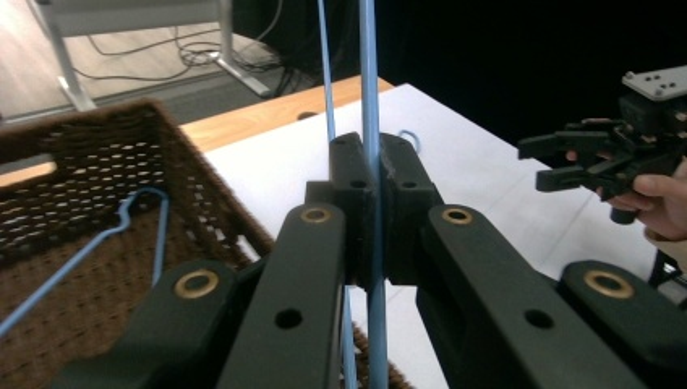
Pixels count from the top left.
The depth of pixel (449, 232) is 7.4 centimeters.
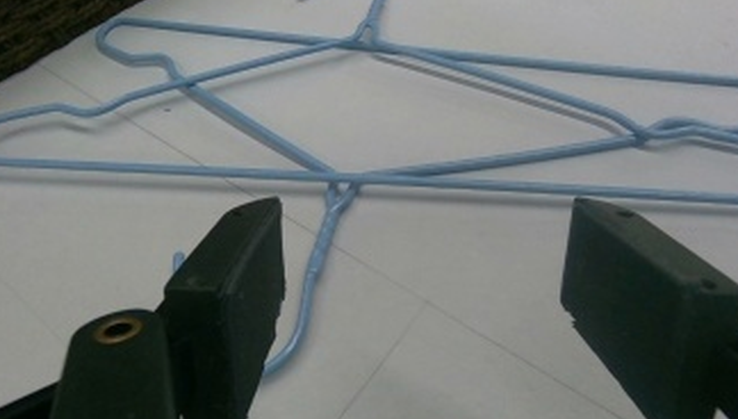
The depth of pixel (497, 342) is 17.1 centimeters.
